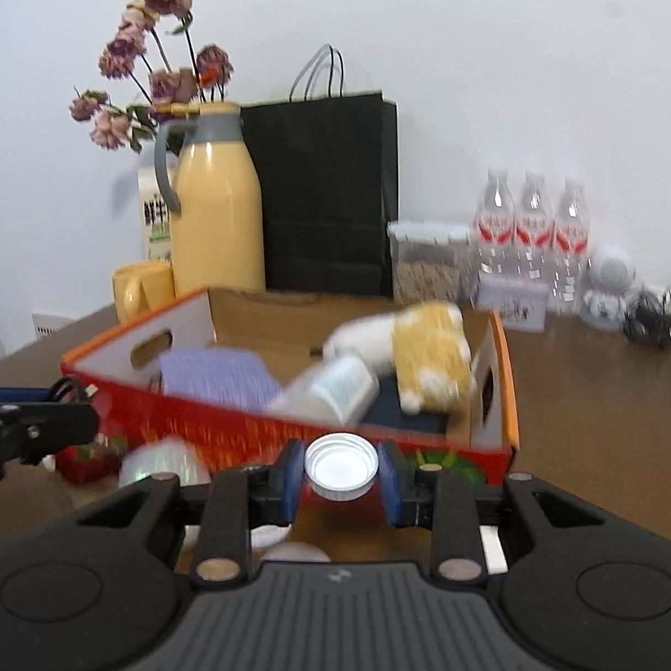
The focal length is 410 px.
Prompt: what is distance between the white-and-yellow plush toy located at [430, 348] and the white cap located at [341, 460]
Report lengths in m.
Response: 0.168 meters.

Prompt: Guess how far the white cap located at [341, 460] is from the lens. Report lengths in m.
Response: 0.126 meters.

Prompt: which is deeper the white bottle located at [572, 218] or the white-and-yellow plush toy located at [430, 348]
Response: The white bottle.

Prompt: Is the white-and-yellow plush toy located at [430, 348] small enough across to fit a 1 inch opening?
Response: No.

